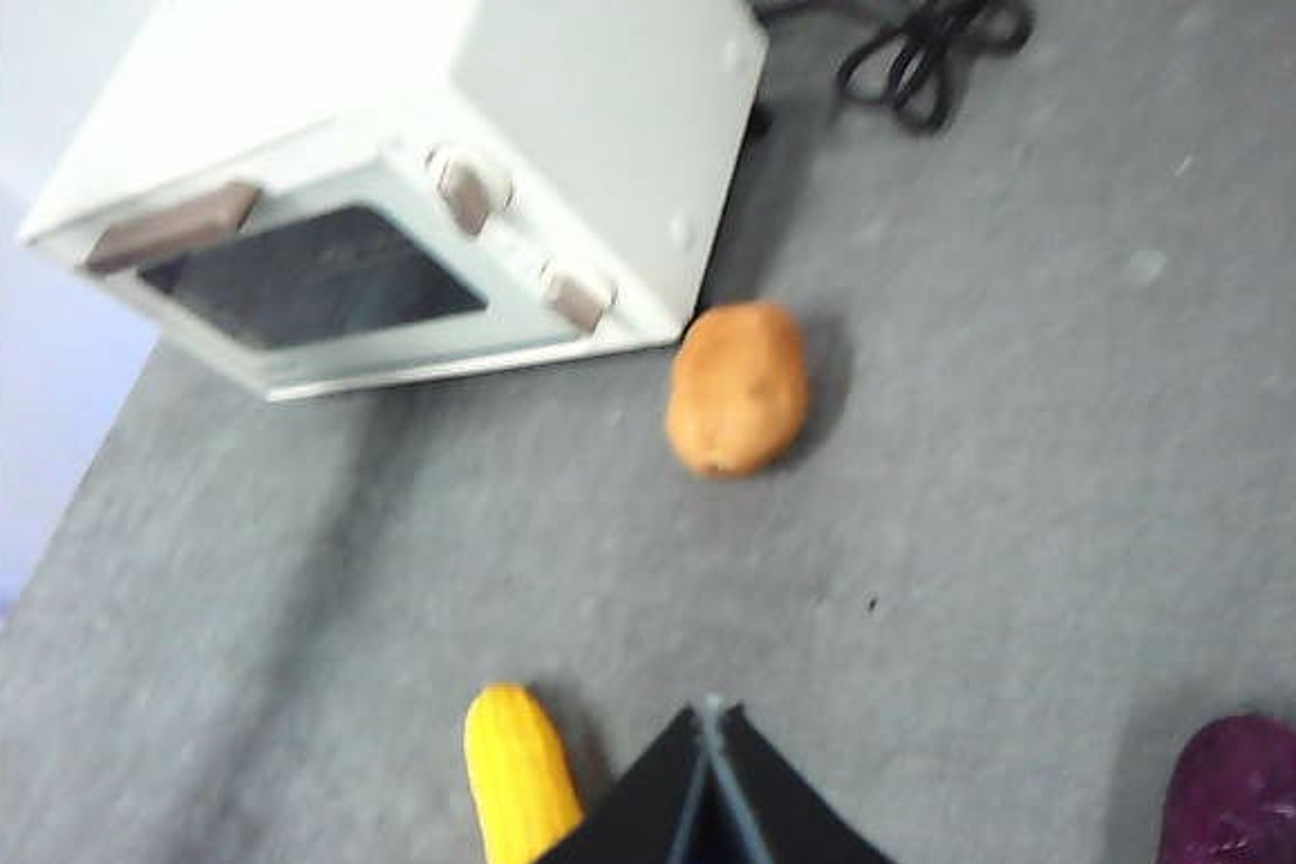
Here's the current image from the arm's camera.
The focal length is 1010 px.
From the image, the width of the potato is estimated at 6.4cm.
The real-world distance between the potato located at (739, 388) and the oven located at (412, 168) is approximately 16.8cm.
